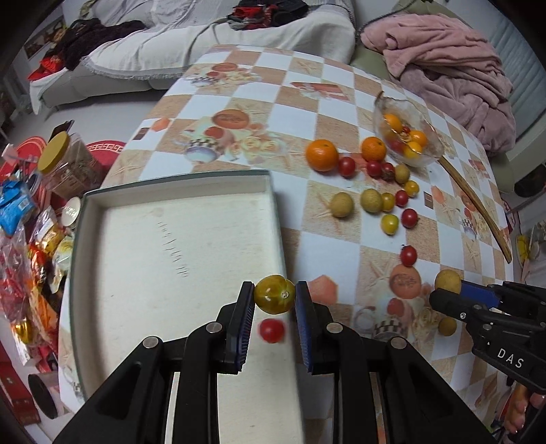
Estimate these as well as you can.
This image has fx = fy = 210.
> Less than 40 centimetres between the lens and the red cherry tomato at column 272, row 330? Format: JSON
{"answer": true}
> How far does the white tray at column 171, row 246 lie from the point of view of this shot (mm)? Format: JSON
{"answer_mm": 185}
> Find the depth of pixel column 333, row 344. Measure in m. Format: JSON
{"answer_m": 0.068}
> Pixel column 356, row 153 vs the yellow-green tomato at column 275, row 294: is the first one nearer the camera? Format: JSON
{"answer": false}
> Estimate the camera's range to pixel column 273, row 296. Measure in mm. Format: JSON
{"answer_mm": 111}
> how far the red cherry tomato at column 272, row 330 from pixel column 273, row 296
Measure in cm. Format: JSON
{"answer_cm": 6.3}
